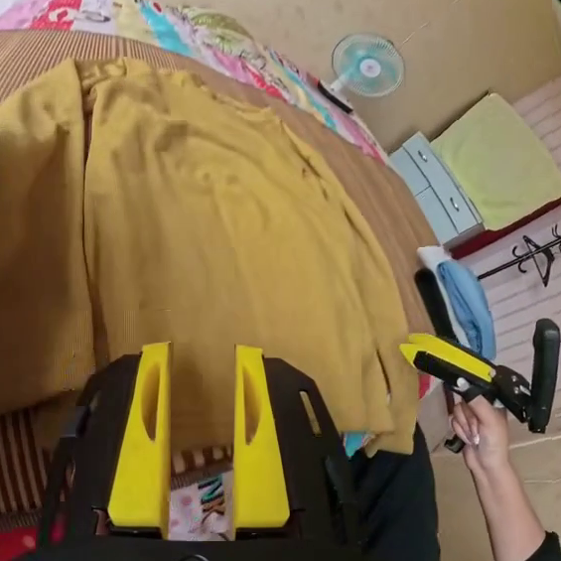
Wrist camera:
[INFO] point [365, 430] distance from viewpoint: 31.4 cm.
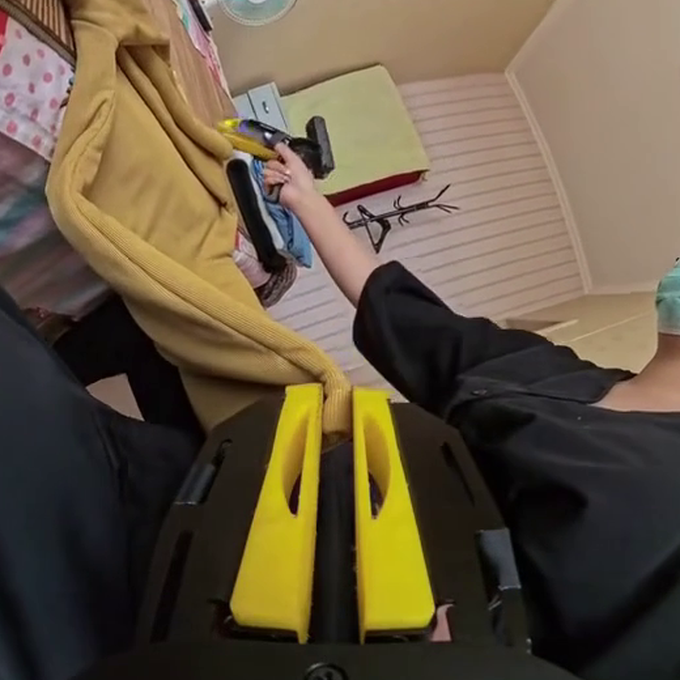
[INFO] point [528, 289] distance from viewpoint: 312.2 cm.
